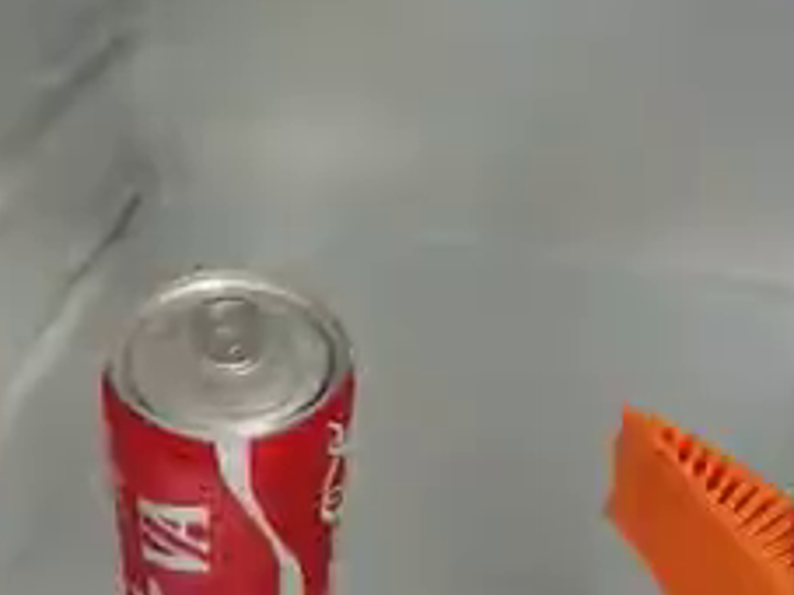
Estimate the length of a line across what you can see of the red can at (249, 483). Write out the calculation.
True span ≈ 5.1 cm
Opposite edges: (117, 483), (341, 483)
Span in the image = 341 − 117 = 224 px
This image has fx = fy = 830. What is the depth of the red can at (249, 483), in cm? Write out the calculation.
Distance from the camera = focal length × true span / span in the image = 830 × 5.1 / 224 = 18.9 cm
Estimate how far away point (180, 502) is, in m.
0.179
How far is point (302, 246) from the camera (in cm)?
43.6
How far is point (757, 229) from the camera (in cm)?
38.9
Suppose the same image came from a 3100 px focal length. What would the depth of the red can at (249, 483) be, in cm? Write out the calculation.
Distance from the camera = focal length × true span / span in the image = 3100 × 5.1 / 224 = 70.6 cm
